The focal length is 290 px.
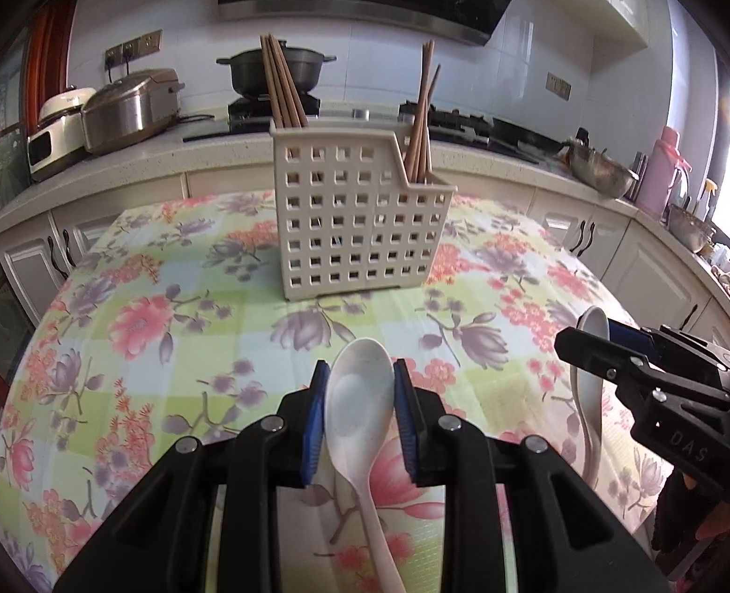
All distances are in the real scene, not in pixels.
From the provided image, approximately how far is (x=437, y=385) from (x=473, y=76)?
3.877 feet

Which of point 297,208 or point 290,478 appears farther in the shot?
point 297,208

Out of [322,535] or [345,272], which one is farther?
[345,272]

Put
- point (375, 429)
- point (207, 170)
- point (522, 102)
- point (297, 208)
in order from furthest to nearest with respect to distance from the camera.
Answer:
point (522, 102)
point (207, 170)
point (297, 208)
point (375, 429)

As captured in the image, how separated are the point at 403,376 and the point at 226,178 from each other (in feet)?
1.520

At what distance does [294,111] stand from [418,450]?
254 millimetres

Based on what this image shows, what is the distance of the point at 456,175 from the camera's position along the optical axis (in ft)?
1.657

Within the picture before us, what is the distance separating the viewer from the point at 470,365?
22.2 centimetres

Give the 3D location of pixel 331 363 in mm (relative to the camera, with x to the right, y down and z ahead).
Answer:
(-25, 50, 211)

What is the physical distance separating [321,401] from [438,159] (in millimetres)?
485

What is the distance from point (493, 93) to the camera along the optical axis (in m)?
0.888

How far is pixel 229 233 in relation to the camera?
0.341 meters

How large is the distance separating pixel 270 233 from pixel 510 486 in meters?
0.352

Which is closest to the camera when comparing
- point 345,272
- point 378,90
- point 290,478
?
point 290,478

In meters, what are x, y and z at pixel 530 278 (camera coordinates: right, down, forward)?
(0.217, -0.023, 0.336)

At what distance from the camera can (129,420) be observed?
0.142m

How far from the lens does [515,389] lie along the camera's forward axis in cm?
20.5

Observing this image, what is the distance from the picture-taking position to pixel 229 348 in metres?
0.208

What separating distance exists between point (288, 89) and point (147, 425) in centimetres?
28.9

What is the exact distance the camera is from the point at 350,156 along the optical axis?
0.181 m

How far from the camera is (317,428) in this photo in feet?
0.287

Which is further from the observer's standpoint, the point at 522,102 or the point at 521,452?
the point at 522,102

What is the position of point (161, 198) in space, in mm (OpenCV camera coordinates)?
(-370, -179, 409)
